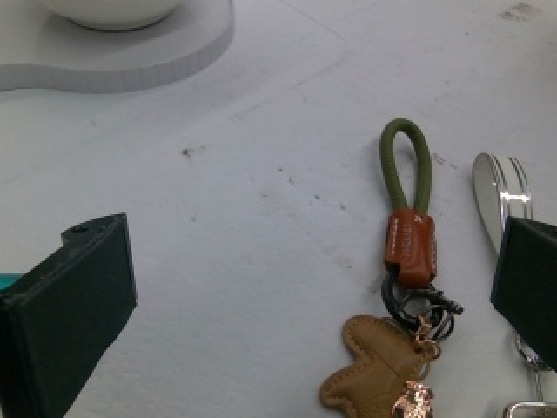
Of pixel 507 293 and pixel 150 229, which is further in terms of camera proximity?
pixel 150 229

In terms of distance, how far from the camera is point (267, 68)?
0.846 feet

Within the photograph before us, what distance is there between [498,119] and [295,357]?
21.2 centimetres

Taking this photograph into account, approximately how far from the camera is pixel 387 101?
250mm

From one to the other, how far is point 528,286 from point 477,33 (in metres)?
0.31

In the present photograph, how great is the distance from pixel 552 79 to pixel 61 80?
0.35m

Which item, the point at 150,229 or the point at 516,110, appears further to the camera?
the point at 516,110

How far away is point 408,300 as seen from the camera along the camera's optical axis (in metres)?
0.16

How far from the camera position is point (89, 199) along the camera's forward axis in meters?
0.18

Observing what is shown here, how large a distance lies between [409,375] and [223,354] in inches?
2.78

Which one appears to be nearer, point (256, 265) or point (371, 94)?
point (256, 265)

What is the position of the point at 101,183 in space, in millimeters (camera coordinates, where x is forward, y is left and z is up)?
(188, 89, 13)

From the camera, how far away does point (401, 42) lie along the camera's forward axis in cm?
29.9

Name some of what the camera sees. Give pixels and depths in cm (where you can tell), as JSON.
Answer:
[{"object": "silver metal clip", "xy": [503, 190], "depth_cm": 18.5}, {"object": "dark metal ring", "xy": [422, 307]}, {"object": "tan leather charm", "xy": [373, 370], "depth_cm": 14.1}]

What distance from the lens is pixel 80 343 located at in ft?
0.22

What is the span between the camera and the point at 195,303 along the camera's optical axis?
0.514ft

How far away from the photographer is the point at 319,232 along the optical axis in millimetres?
184

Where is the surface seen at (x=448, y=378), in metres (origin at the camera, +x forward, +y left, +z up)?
(0.149, -0.067, -0.067)
